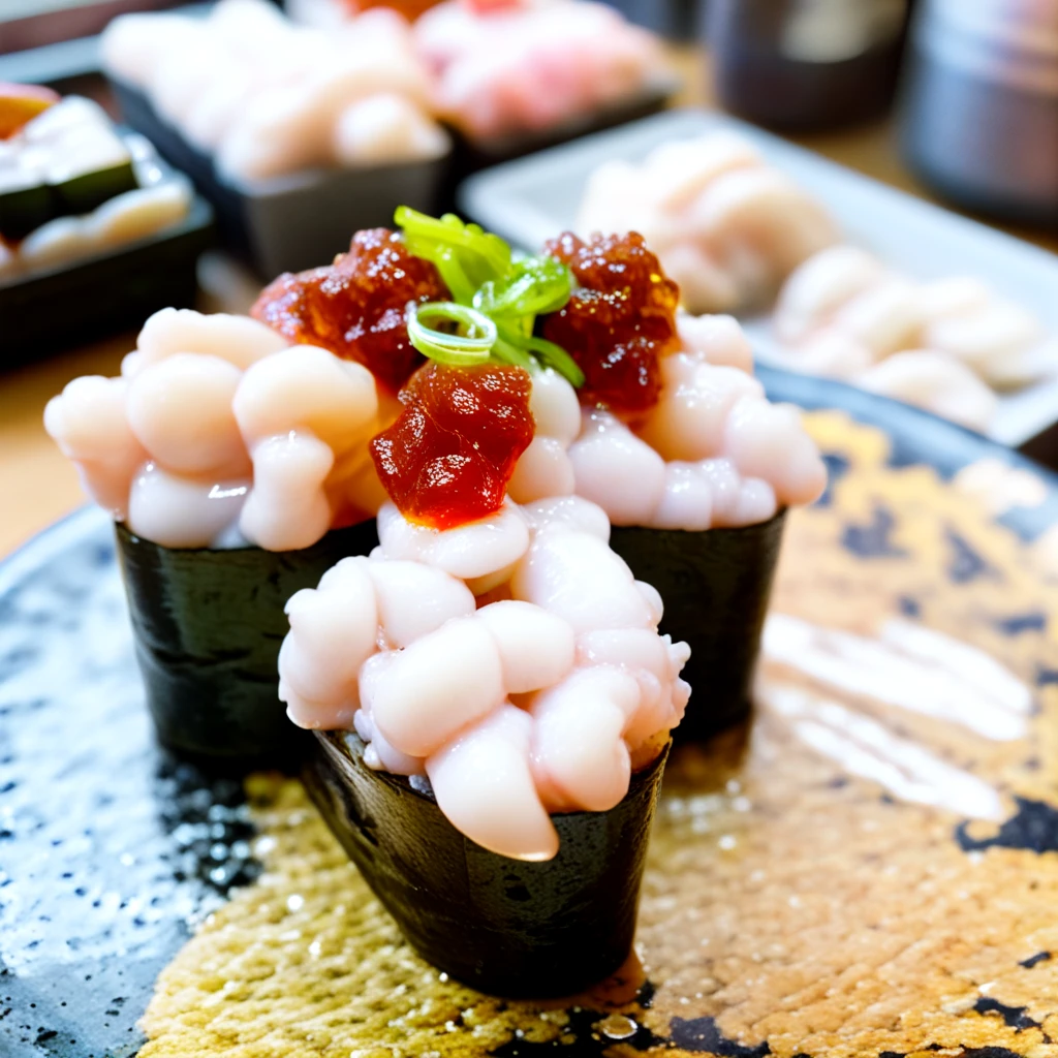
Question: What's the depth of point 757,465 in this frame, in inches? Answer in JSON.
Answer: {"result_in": 8.3}

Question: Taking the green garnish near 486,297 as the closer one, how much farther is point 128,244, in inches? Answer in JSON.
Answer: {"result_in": 3.8}

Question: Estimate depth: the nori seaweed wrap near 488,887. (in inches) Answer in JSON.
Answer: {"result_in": 7.4}

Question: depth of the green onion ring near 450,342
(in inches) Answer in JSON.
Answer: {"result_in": 7.8}

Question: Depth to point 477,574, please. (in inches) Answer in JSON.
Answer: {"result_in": 7.3}

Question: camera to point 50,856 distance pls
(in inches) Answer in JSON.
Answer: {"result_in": 8.2}

